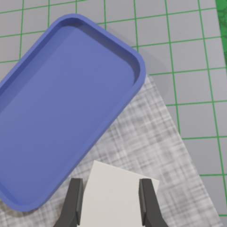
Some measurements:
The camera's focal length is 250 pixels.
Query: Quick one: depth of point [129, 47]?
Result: 375 mm
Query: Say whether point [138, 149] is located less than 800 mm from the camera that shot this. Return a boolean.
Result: true
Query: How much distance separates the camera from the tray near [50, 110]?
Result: 384 mm
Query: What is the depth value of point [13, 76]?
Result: 399 mm
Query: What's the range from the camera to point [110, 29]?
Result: 407 mm
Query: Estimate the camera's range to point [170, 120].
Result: 357 mm
